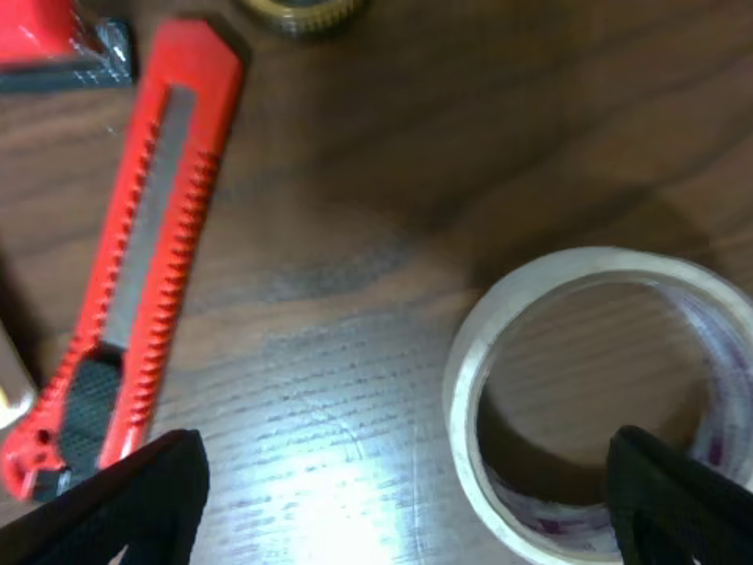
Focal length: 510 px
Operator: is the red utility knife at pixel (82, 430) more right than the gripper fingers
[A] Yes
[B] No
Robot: [B]
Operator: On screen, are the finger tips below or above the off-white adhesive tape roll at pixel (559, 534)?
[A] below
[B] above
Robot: [B]
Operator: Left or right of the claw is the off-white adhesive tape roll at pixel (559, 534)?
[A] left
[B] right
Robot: [B]
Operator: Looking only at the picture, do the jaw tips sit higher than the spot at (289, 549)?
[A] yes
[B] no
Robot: [A]
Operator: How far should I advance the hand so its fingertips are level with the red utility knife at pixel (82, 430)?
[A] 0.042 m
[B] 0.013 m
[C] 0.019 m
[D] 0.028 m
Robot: [A]
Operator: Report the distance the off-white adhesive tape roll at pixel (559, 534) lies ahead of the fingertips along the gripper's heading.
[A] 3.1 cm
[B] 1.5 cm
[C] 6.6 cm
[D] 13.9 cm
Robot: [A]
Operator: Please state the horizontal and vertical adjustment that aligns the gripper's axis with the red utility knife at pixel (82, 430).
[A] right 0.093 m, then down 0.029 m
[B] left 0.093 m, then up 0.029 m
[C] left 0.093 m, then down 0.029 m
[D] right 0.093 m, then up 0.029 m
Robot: [C]
